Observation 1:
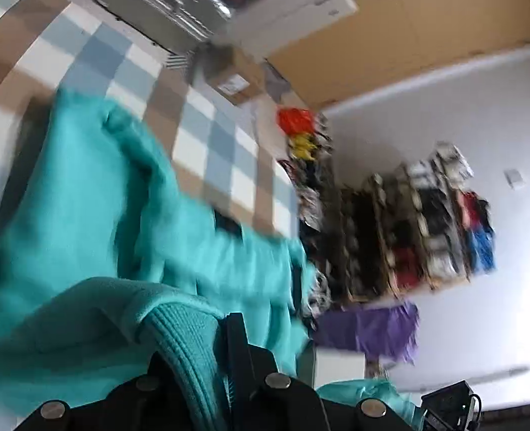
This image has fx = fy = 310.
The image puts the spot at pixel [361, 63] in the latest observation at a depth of 193.7 centimetres.
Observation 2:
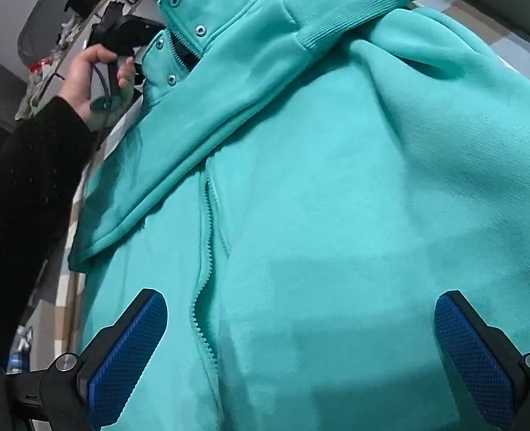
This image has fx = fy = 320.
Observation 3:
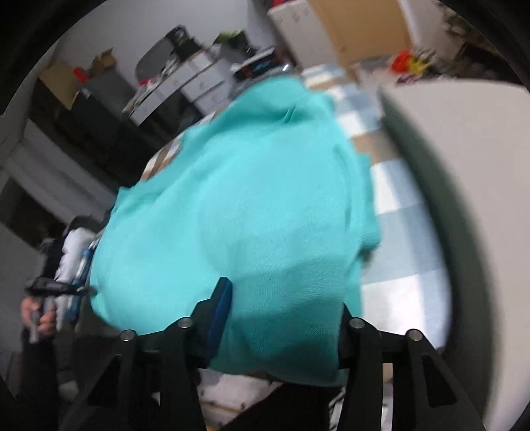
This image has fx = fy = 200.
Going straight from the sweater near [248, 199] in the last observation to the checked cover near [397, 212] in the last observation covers 12.2 centimetres.
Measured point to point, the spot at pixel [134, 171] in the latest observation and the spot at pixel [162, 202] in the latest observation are 237.7 centimetres apart.
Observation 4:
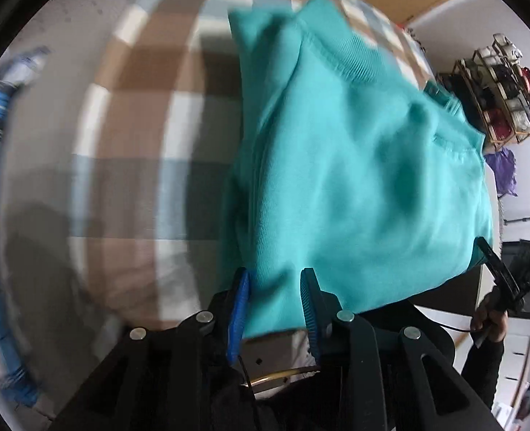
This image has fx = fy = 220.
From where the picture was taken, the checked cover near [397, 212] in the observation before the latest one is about 14.8 centimetres away.
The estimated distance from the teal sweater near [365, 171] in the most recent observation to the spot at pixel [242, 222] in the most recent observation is 9.4 centimetres.
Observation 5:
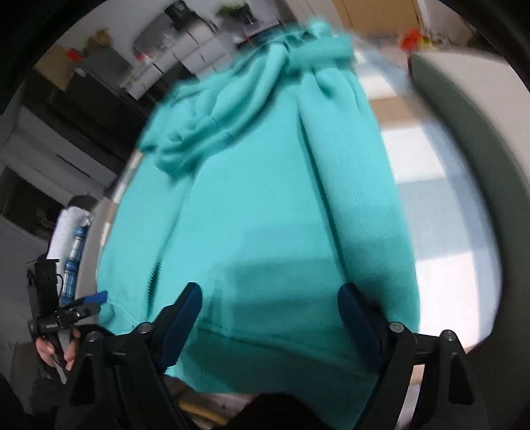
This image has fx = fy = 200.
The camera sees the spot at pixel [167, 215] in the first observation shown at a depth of 29.0 centimetres.
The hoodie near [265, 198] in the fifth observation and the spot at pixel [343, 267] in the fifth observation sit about 8.2 centimetres from each other.
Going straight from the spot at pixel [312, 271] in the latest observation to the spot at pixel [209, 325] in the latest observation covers 8.3 centimetres.
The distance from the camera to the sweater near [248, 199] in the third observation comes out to 13.2 centimetres.
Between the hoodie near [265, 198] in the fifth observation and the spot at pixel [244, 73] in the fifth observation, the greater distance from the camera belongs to the spot at pixel [244, 73] in the fifth observation.
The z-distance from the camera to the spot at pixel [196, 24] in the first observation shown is 90.4 centimetres.
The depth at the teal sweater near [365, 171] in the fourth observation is 14.8 centimetres.
